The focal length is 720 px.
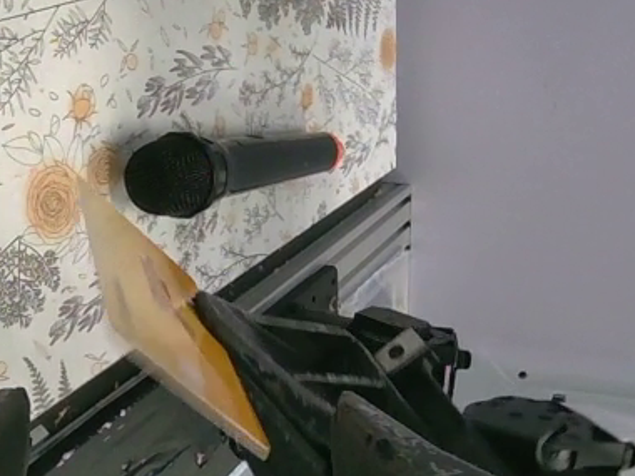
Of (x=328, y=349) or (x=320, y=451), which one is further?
(x=328, y=349)

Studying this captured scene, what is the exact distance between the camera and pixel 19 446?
0.126m

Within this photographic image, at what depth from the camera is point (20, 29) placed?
33.4 centimetres

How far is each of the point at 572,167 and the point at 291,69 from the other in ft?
1.102

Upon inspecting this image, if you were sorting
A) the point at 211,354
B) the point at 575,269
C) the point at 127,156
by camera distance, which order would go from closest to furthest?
the point at 211,354
the point at 127,156
the point at 575,269

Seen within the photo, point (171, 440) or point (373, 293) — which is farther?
point (373, 293)

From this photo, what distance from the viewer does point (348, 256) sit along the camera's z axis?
2.356 ft

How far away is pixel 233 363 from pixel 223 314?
0.57 inches

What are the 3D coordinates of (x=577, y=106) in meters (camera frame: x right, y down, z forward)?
(0.240, -0.122, 0.750)

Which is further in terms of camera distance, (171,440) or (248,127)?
(248,127)

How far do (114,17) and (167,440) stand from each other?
27.2 cm

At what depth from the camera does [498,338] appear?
866 mm

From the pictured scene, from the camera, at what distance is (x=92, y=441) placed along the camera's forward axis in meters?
0.404

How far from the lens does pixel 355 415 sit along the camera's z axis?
12.8 centimetres

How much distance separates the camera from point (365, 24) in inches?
27.39

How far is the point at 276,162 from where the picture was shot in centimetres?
49.6

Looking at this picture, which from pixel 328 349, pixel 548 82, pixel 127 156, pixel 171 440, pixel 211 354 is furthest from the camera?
pixel 548 82

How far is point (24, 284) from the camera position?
13.70 inches

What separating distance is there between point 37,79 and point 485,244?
0.591 m

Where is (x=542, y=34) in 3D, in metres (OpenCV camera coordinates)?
(0.203, -0.187, 0.739)

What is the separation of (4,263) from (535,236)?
60.8 cm

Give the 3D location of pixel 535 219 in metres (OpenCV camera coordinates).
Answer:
(0.221, -0.016, 0.805)

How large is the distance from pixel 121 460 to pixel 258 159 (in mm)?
211
